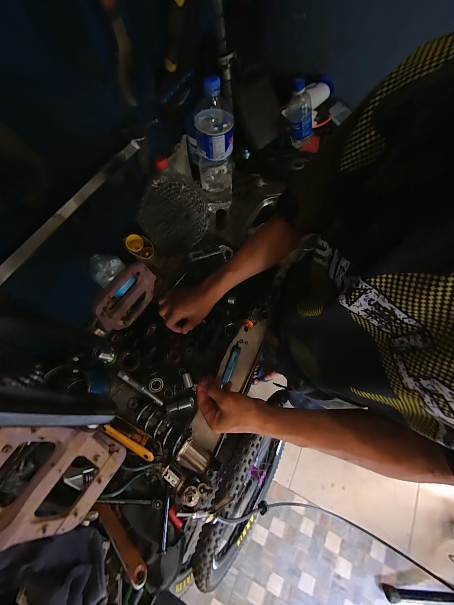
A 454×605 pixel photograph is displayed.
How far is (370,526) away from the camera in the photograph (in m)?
1.08

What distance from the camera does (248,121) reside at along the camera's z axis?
0.72 m

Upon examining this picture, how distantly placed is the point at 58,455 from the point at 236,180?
0.78 metres

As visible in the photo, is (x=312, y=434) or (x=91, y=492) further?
(x=312, y=434)

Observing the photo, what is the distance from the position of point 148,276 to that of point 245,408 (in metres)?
0.26

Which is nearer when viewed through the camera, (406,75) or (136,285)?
(406,75)

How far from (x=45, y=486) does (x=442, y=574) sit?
5.748 feet

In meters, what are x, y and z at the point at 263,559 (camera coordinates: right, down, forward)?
(0.172, 1.227, 1.030)

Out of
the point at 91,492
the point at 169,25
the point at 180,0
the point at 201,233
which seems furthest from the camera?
the point at 201,233

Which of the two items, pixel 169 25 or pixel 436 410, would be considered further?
pixel 169 25

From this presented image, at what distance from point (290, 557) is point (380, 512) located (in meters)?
0.52

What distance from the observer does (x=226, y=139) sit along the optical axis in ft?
1.57

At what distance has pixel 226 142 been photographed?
18.98 inches

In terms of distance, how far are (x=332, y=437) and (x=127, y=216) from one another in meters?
0.60

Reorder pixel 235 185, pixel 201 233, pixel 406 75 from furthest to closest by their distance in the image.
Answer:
1. pixel 235 185
2. pixel 201 233
3. pixel 406 75

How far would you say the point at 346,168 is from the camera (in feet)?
0.73

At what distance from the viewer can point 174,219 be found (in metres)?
0.56

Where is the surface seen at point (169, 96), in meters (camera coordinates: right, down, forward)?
(-0.123, -0.442, 0.463)

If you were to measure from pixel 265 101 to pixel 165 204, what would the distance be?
1.751 ft

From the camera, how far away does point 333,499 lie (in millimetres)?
1135

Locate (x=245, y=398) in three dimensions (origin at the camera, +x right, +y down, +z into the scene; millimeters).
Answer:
(32, 163, 366)

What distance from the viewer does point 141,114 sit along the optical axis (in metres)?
0.43

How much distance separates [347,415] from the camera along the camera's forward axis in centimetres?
35.4
